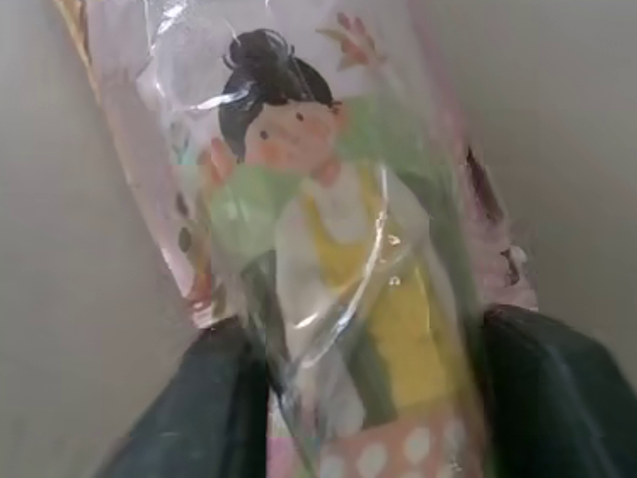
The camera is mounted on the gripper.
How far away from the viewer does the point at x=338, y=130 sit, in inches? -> 3.3
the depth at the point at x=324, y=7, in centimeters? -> 9.5
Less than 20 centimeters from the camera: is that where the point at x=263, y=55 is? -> Yep
